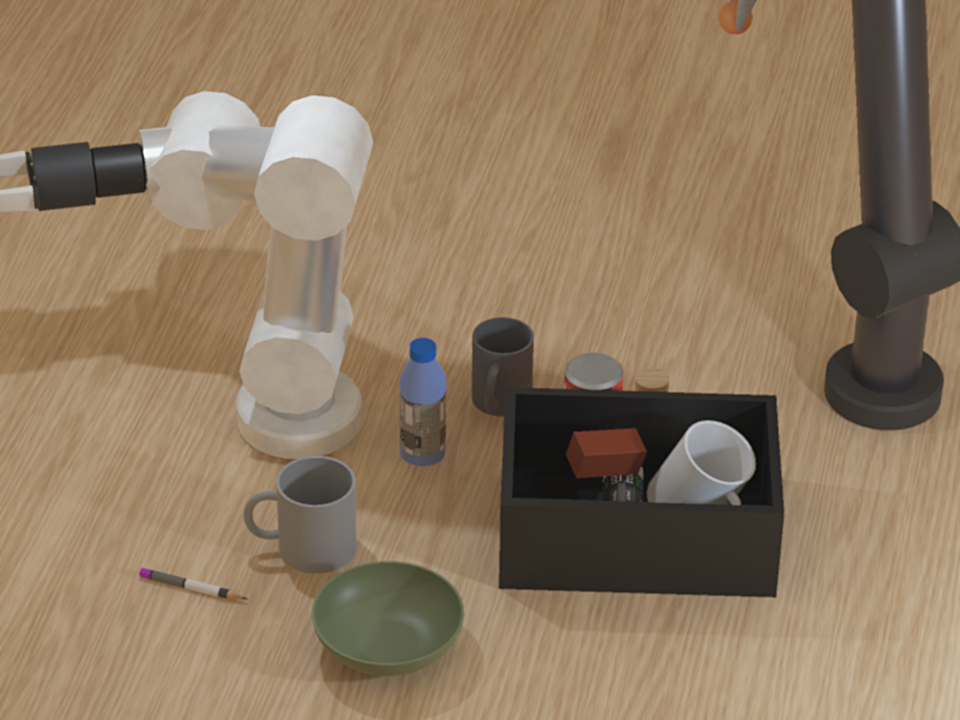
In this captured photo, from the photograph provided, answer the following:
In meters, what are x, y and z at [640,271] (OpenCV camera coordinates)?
(0.197, -0.109, 3.797)

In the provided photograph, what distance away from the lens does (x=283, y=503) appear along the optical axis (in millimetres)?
3315

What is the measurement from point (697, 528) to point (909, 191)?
1.496 feet

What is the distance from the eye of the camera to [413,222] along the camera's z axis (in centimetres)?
387.2

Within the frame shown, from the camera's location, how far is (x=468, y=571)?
11.027ft

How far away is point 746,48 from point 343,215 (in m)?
1.071

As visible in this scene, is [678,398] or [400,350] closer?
[678,398]

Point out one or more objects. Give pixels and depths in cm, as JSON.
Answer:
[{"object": "bowl", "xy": [388, 617], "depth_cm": 329.5}, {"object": "ball", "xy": [731, 18], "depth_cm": 358.6}]

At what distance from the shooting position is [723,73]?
4151 millimetres

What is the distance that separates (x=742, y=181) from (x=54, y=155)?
96.2 centimetres

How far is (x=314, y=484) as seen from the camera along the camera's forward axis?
3.384 metres

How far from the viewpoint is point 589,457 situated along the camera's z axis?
335.0 cm

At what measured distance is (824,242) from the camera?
3849 mm

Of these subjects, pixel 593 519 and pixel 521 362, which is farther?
pixel 521 362

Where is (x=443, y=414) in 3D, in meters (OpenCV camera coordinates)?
(-0.041, 0.061, 3.472)

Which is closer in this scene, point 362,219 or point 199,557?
point 199,557

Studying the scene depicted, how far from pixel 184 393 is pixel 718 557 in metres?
0.690

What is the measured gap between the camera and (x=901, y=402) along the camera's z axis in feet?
11.631
